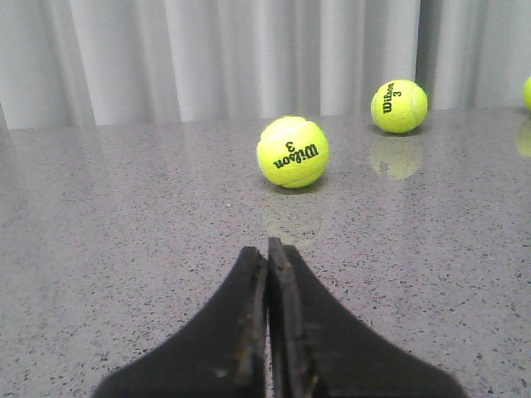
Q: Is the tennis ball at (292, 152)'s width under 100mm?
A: yep
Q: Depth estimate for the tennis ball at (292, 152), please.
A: Roughly 0.358m.
